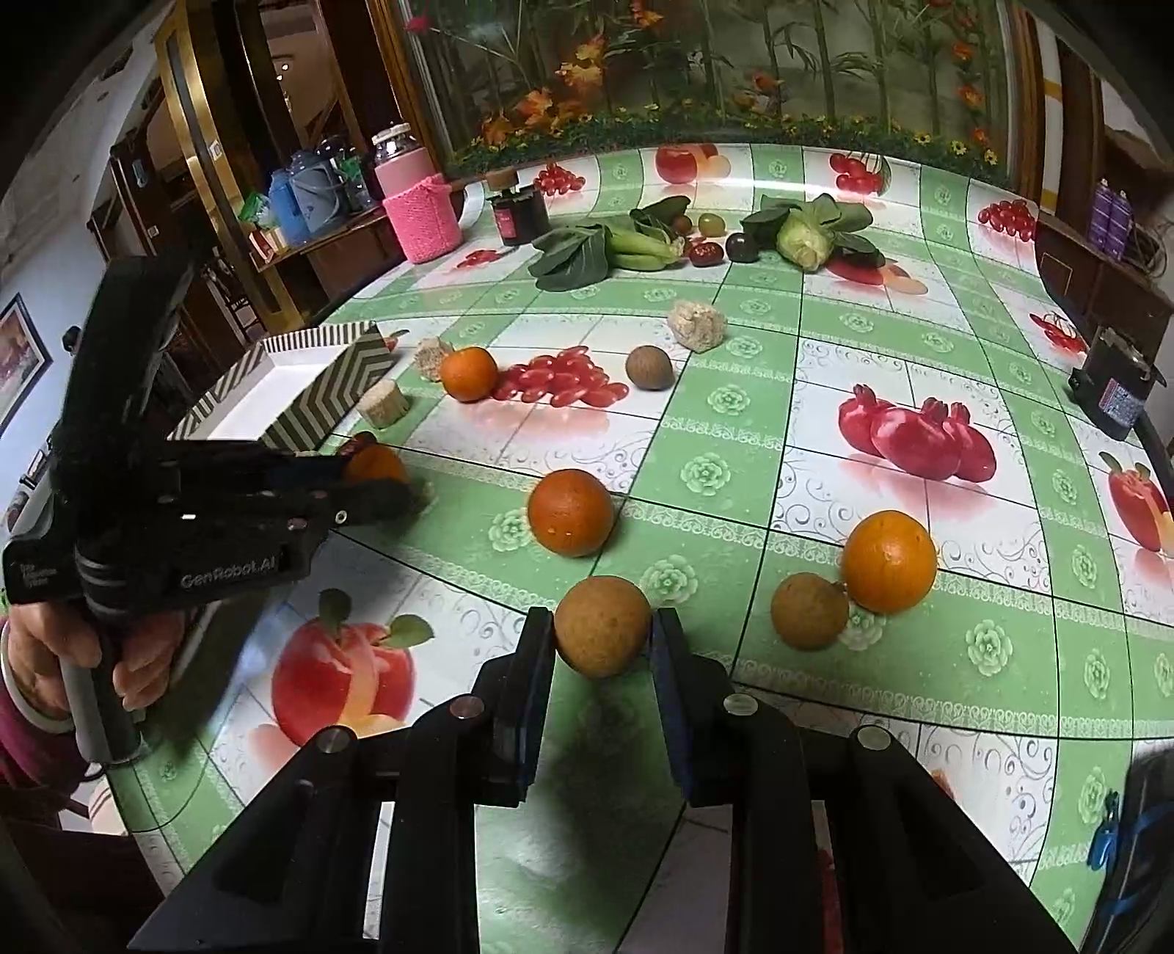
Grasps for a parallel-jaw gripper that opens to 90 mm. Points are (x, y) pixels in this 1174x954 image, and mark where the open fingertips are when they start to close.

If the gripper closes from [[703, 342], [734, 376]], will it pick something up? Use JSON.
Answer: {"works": false, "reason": "finger_hits_object"}

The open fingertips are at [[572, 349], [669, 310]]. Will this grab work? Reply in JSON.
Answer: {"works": false, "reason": "misses"}

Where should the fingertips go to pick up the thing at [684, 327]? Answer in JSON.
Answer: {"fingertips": [[646, 352], [750, 327]]}

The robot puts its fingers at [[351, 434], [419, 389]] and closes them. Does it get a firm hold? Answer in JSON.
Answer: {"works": true}

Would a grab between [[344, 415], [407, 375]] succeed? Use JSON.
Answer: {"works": false, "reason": "misses"}

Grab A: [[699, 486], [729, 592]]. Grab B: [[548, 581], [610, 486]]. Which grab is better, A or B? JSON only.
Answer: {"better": "B", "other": "misses"}

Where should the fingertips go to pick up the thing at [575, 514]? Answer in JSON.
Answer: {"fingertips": [[500, 578], [638, 476]]}

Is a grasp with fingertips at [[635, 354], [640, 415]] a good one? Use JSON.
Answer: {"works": true}

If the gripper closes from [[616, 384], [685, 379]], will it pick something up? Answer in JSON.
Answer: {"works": true}

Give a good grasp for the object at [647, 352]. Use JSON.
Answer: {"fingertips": [[596, 376], [709, 385]]}

